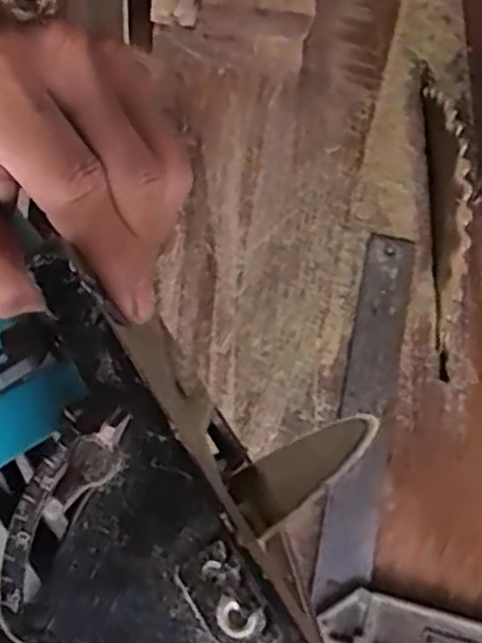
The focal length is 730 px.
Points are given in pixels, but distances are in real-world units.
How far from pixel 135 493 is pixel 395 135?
64.4cm

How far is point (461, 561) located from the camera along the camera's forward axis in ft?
2.170

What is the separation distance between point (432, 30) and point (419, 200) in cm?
20.1

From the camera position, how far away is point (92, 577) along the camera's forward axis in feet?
0.582

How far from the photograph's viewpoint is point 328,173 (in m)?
0.728

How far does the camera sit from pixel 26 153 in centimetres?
19.1

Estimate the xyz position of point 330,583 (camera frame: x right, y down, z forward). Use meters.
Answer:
(0.067, 0.205, 0.637)

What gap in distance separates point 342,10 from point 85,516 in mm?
726

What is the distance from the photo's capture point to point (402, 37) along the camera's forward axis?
30.61 inches

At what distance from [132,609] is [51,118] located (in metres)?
0.126

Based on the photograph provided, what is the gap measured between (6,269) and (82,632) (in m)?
0.098

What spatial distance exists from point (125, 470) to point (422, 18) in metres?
0.738

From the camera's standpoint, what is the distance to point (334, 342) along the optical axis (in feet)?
2.263

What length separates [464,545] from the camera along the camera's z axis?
26.16 inches

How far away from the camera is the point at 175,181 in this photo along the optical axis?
0.216 m

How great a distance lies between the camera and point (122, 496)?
17.8 centimetres

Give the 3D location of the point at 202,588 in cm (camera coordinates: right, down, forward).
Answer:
(-1.0, 5.9, 17.6)

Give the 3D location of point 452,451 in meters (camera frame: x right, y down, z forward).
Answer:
(0.176, 0.105, 0.679)
